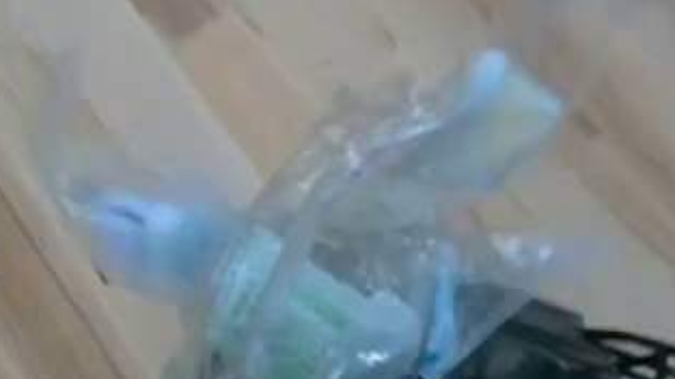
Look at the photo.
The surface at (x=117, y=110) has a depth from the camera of 0.31 m.
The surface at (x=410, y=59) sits 0.33 m from the camera.
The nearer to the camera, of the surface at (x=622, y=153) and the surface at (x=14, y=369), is the surface at (x=14, y=369).
